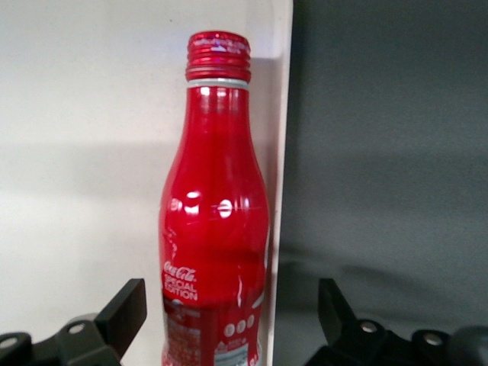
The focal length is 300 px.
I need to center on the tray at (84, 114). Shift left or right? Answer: left
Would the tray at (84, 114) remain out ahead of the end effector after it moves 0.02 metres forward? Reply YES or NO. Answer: YES
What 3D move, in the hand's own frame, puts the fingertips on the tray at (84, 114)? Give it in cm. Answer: 9.3 centimetres to the left, then 9.2 centimetres up, then 4.1 centimetres forward
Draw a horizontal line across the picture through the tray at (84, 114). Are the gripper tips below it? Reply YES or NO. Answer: YES
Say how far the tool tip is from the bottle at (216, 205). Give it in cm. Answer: approximately 5.3 centimetres
